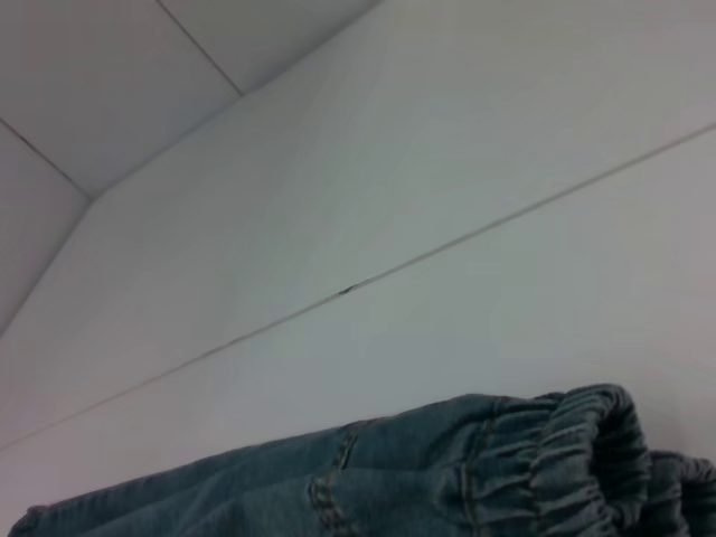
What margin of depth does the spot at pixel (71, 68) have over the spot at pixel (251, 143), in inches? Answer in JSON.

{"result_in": 5.9}

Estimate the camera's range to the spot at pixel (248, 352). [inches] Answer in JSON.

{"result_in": 18.9}

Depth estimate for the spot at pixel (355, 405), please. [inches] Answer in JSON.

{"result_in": 14.4}

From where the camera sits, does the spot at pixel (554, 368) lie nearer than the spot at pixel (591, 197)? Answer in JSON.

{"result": true}

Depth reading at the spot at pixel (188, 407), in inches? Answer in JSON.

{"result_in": 19.0}

